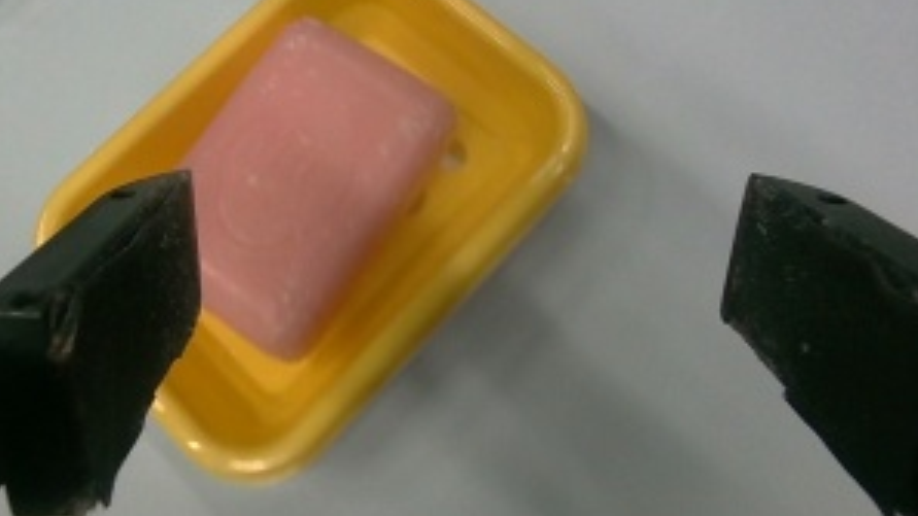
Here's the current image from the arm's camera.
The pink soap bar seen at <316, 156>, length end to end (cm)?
around 7.6 cm

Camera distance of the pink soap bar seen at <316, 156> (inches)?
Around 6.5 in.

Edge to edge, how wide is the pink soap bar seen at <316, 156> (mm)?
The pink soap bar seen at <316, 156>: about 51 mm.

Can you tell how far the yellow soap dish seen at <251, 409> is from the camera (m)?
About 0.171 m from the camera.

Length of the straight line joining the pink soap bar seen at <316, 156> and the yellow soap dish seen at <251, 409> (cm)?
Around 6.7 cm.

